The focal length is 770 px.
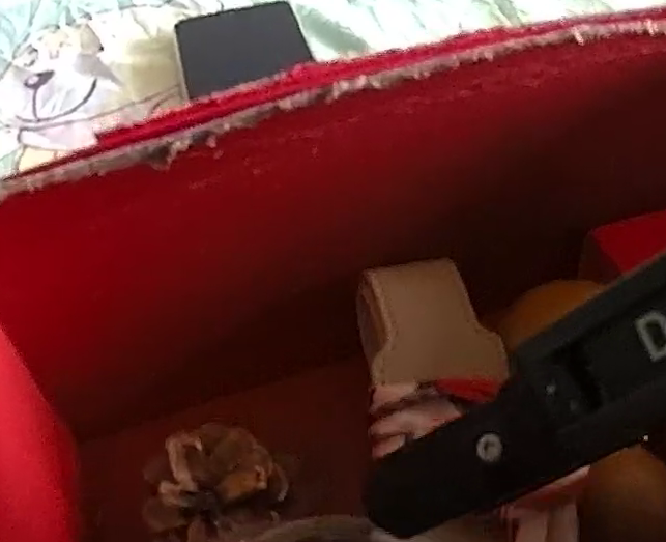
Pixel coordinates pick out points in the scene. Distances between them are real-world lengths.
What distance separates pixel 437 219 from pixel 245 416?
0.330ft

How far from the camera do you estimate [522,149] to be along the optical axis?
245mm

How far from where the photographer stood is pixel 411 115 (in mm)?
221

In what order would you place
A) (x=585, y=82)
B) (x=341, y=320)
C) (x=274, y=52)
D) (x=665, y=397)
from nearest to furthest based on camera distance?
1. (x=665, y=397)
2. (x=585, y=82)
3. (x=341, y=320)
4. (x=274, y=52)

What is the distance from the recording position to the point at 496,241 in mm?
272

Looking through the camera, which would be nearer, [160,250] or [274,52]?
[160,250]

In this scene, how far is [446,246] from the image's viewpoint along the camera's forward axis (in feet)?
0.872

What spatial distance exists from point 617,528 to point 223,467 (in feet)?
0.394

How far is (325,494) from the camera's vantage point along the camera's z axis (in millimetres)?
259

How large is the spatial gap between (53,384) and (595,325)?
20.1 cm

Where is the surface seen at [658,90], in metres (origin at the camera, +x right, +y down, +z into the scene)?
(0.109, -0.064, 0.244)

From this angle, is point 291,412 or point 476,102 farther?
point 291,412

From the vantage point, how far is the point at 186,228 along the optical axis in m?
0.223

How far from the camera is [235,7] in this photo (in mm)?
486

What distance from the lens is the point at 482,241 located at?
10.60 inches

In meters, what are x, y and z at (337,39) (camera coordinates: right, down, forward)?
(0.001, -0.138, 0.451)

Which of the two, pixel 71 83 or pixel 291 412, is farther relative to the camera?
pixel 71 83

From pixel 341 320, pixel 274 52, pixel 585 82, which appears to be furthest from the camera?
pixel 274 52

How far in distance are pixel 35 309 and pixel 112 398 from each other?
0.056 metres

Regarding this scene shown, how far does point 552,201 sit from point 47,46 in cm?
36.3

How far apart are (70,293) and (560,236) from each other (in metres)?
0.173

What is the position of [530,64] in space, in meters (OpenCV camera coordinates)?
(0.058, -0.063, 0.222)

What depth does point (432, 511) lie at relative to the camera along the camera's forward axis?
5.85 inches
